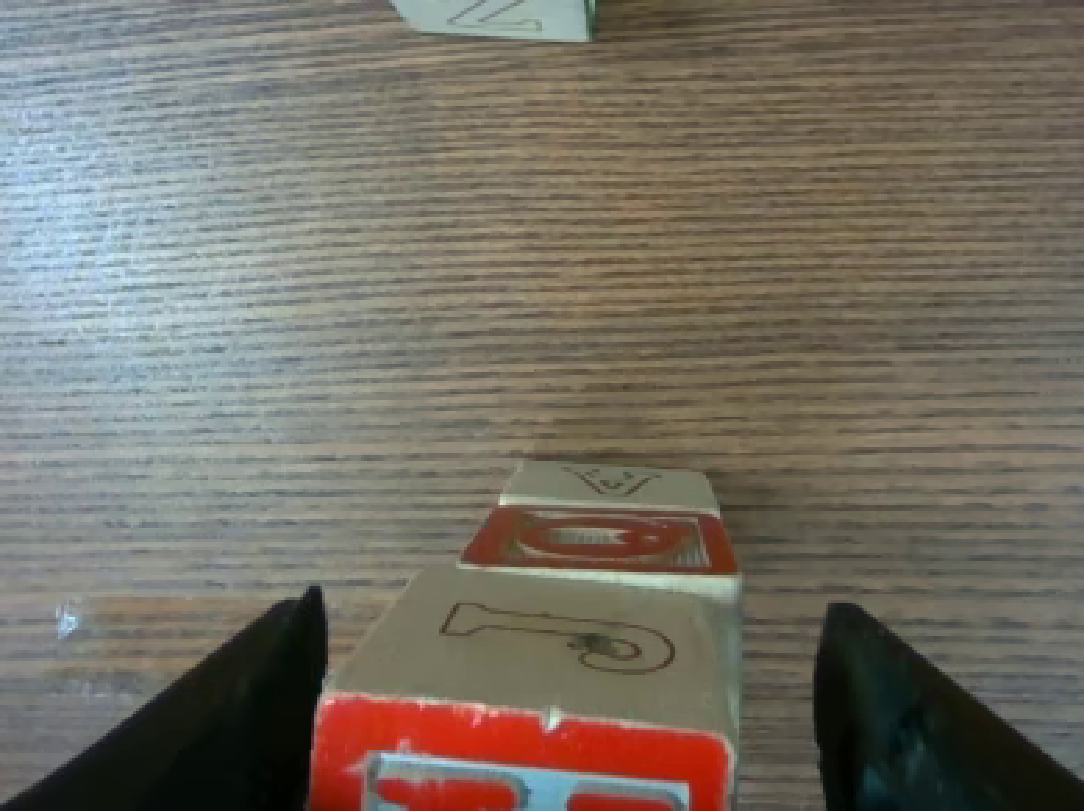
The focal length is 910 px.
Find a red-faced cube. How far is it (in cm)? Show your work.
Location: (532, 692)
Edge pixels: (326, 691), (735, 691)
Span in the image = 735 − 326 = 409 px
Physical span ≈ 3.0 cm
Depth = focal length × physical span / span in the image = 910 × 3.0 / 409 = 6.7 cm
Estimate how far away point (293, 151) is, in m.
0.156
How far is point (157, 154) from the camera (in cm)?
15.8
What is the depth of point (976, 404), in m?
0.147
